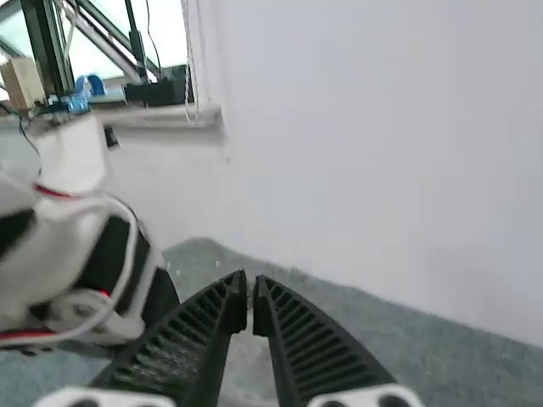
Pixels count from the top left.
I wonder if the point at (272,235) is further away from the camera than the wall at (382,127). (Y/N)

Y

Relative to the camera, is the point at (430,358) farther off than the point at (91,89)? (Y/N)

N

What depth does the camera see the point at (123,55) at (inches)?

43.3

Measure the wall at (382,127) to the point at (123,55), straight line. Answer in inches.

36.5

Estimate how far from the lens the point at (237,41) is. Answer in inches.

22.0

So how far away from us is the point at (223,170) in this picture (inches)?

25.8

